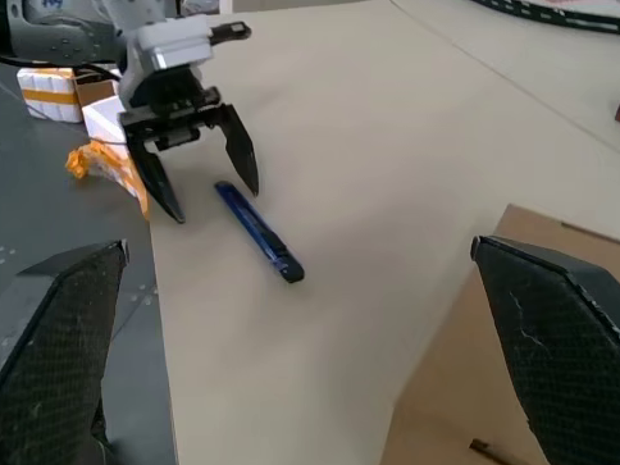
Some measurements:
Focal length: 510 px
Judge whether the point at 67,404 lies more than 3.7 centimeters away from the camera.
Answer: yes
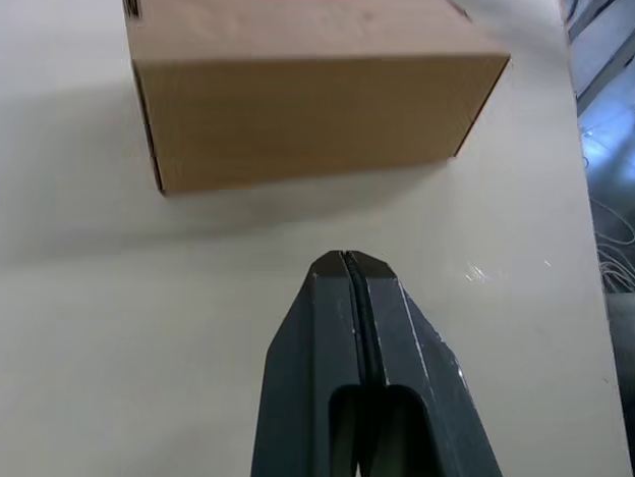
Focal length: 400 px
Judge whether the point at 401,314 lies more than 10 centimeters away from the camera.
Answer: no
